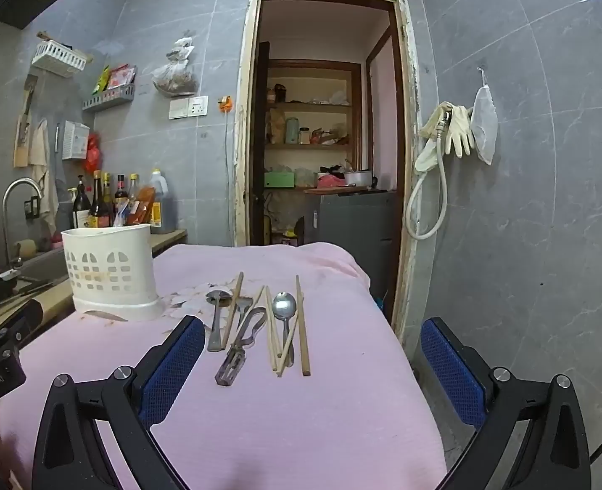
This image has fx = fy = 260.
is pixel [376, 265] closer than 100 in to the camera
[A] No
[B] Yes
[B] Yes

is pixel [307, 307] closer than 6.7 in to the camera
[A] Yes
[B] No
[B] No

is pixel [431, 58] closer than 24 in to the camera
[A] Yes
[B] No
[B] No

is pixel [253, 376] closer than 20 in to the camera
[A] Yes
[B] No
[A] Yes

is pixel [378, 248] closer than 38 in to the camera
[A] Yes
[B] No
[B] No

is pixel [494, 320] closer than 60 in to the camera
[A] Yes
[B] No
[A] Yes

